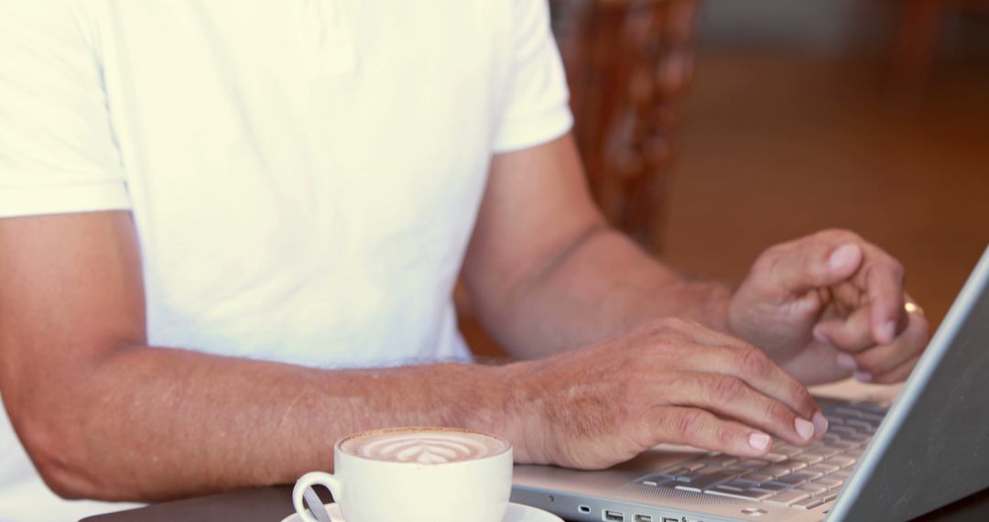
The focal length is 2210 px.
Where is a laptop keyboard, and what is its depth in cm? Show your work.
Pixel: (784, 464)
Edge pixels: (638, 483), (877, 427)
Size in pixels = √((877 - 638)² + (483 - 427)²) = 245 px
Actual size ≈ 14.0 cm
Distance = focal length × actual size / size in pixels = 2210 × 14.0 / 245 = 126.3 cm
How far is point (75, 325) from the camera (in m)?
1.345
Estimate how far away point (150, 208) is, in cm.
146.0
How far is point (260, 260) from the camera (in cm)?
152.3
